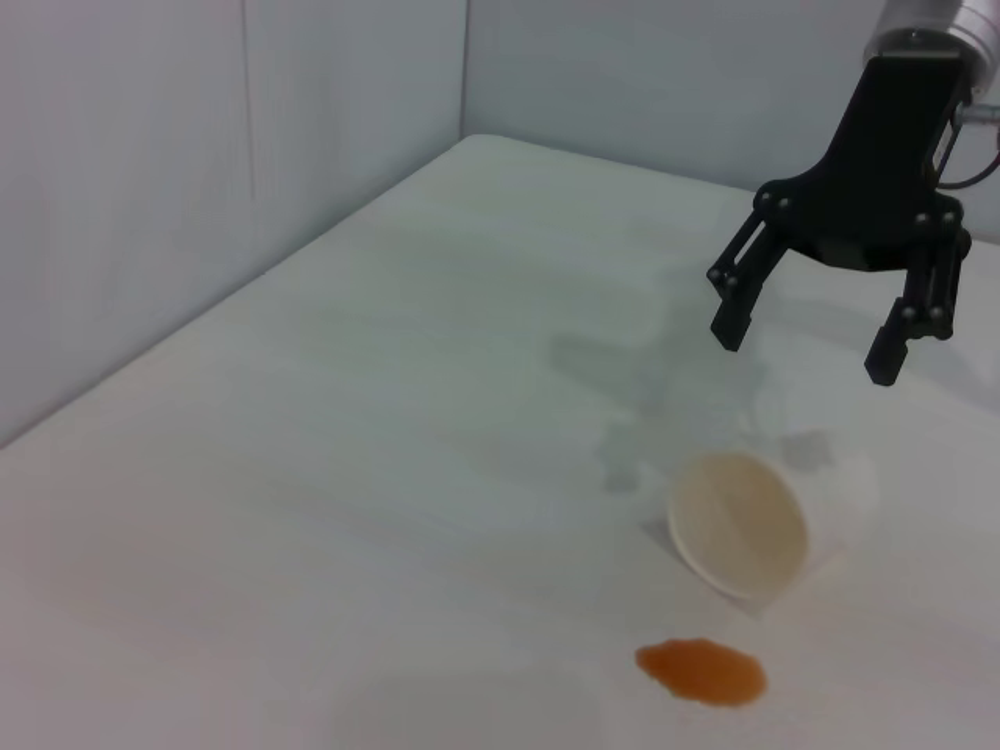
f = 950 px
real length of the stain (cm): 5.4
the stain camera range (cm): 39.9
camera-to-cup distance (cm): 45.0
